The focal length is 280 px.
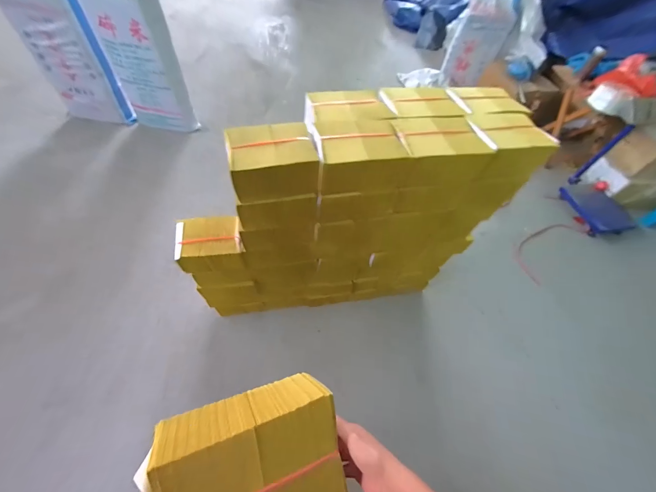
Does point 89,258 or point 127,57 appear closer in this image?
point 89,258

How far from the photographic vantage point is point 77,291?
128.0cm

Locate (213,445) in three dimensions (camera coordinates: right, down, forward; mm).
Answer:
(-132, 230, 319)

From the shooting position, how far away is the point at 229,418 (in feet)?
1.218

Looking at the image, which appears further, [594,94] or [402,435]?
[594,94]

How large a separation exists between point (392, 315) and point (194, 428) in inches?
42.83

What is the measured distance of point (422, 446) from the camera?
1146mm

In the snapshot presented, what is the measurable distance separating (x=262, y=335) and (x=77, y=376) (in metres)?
0.753

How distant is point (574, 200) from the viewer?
1.802 m

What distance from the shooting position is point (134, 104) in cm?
199.0

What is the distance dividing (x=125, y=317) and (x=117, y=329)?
0.061 meters

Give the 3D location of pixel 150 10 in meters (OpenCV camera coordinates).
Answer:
(-0.975, -1.290, 1.521)

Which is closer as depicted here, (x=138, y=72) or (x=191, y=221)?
(x=191, y=221)

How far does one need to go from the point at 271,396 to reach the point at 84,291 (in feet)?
4.473

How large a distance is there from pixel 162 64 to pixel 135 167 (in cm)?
65.3

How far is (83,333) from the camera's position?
48.63 inches

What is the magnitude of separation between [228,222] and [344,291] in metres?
0.614

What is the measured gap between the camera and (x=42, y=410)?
1.050 m

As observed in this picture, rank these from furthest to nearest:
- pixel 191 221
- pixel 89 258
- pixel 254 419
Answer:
pixel 89 258
pixel 191 221
pixel 254 419

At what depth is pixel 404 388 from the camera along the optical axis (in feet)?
4.096

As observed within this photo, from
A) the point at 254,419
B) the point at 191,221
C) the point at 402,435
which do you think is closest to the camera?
the point at 254,419

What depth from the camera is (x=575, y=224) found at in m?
1.793

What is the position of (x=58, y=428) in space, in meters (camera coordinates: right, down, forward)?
(-1.008, 0.683, 1.037)
